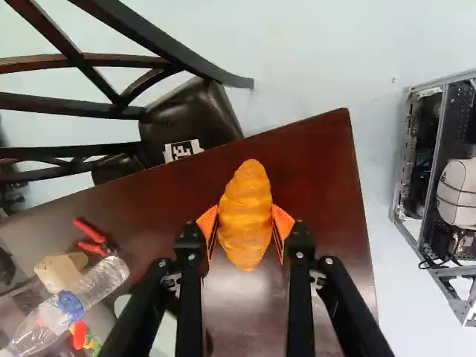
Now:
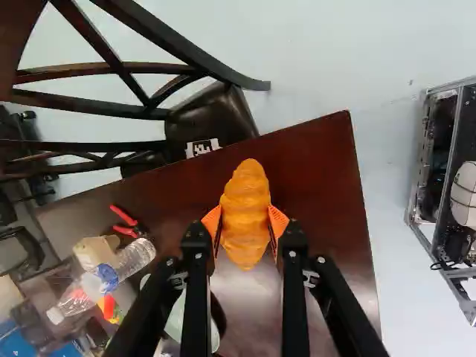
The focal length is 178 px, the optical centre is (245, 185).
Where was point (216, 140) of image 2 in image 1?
[196, 141]
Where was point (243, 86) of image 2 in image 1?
[225, 82]
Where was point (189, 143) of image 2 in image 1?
[167, 145]
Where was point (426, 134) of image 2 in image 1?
[409, 133]
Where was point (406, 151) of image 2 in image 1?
[389, 149]
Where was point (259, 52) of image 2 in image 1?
[240, 48]
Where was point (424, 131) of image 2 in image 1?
[406, 129]
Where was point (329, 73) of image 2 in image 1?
[313, 70]
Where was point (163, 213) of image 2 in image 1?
[135, 227]
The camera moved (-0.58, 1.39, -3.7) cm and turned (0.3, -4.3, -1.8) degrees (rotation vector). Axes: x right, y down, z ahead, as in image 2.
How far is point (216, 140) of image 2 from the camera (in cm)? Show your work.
Match in image 1: (196, 141)
Lens distortion: small
Corrected for the turn = (196, 141) rotated by (-0.3, 4.3, 1.8) degrees = (212, 141)
Disparity in x = 212 − 216 = -4 px, too small to triangulate
Depth ≈ 60.1 cm
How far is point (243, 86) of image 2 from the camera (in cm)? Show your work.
Match in image 1: (225, 82)
Lens distortion: small
Corrected for the turn = (225, 82) rotated by (-0.3, 4.3, 1.8) degrees = (242, 83)
Disparity in y = 83 − 86 = -3 px, too small to triangulate
Depth ≈ 61.6 cm
